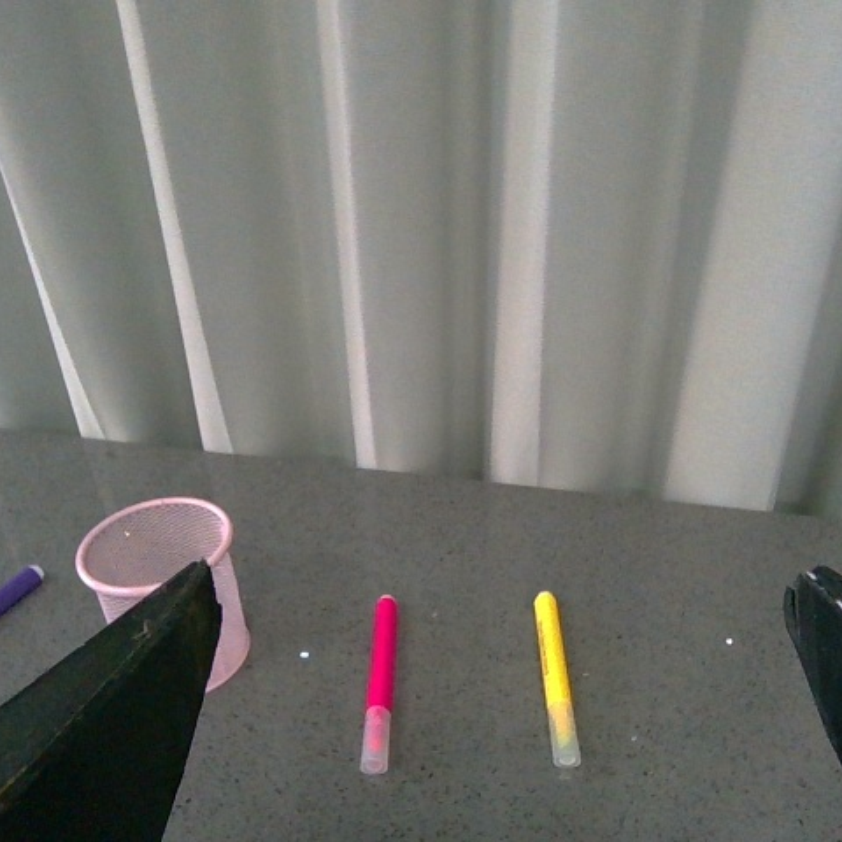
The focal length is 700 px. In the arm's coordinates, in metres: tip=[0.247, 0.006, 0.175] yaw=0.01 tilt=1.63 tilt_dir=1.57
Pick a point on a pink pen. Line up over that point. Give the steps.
Pink pen: at (381, 683)
Spot straight below the gripper: below the image
Error right in the image ~ -0.049 m
Error up in the image ~ 0.240 m
Image right, in the arm's axes = (cos(yaw), sin(yaw)) = (cos(0.01), sin(0.01)) = (1.000, 0.010)
Image up, in the arm's axes = (-sin(yaw), cos(yaw)) = (-0.010, 1.000)
Move = error right * image right + error up * image up = -0.049 * (1.000, 0.010) + 0.240 * (-0.010, 1.000) = (-0.051, 0.240) m
Goal = tip + move = (0.247, 0.006) + (-0.051, 0.240) = (0.196, 0.246) m
Distance to move = sqrt((-0.051)**2 + 0.240**2) = 0.245 m
Lined up already (within 0.02 m)? 0.245 >= 0.02, so no
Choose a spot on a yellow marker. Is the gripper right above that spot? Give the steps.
Yellow marker: at (555, 699)
Spot straight below the gripper: below the image
Error right in the image ~ 0.059 m
Error up in the image ~ 0.228 m
Image right, in the arm's axes = (cos(yaw), sin(yaw)) = (cos(0.01), sin(0.01)) = (1.000, 0.010)
Image up, in the arm's axes = (-sin(yaw), cos(yaw)) = (-0.010, 1.000)
Move = error right * image right + error up * image up = 0.059 * (1.000, 0.010) + 0.228 * (-0.010, 1.000) = (0.057, 0.229) m
Goal = tip + move = (0.247, 0.006) + (0.057, 0.229) = (0.304, 0.235) m
Distance to move = sqrt(0.057**2 + 0.229**2) = 0.236 m
Lined up (within 0.02 m)? 0.236 >= 0.02, so no
